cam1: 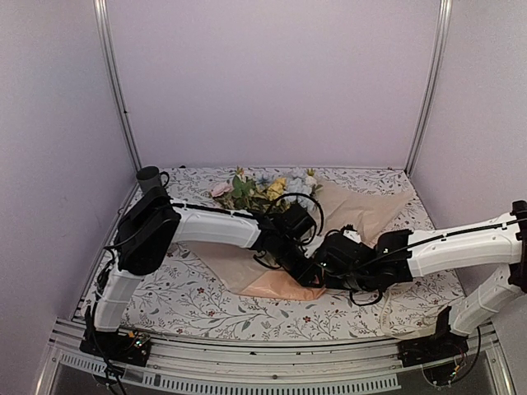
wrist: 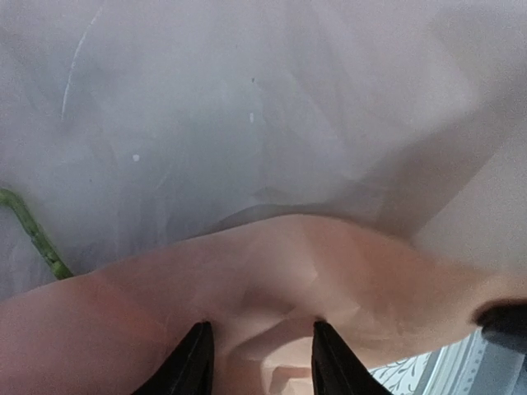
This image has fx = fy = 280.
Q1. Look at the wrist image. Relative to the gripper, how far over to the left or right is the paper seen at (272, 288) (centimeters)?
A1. right: 0.4 cm

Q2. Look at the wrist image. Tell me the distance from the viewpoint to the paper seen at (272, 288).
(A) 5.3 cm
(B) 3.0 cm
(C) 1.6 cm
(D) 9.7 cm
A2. D

